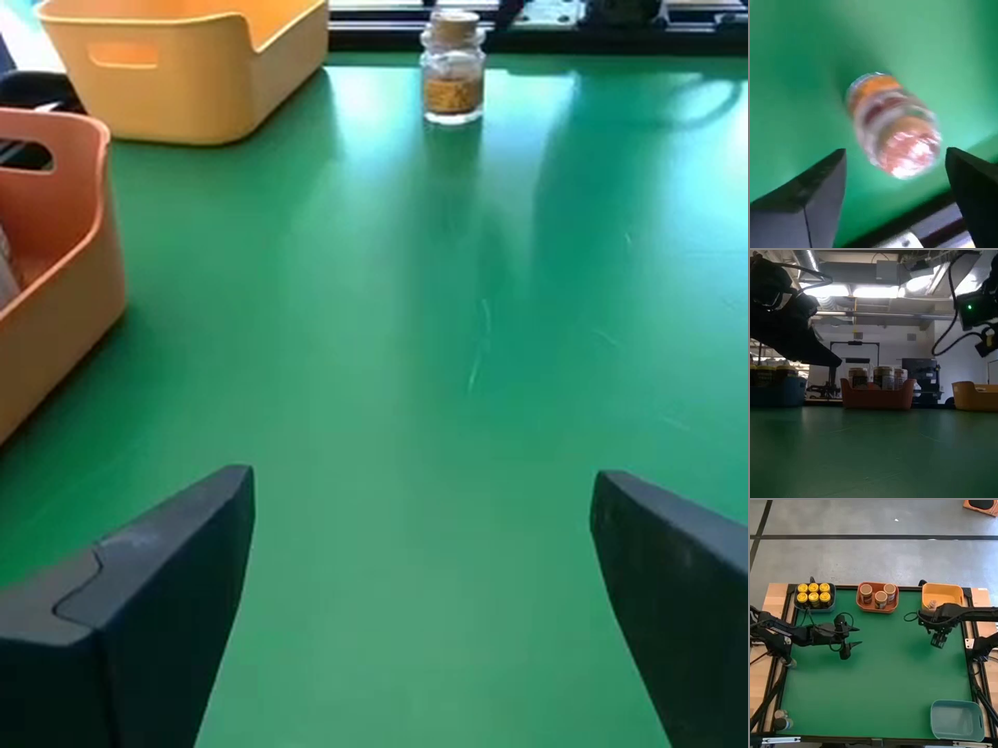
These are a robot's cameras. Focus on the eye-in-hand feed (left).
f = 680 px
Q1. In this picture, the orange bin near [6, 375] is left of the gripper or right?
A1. left

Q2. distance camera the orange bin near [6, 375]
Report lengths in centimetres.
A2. roughly 23.4 cm

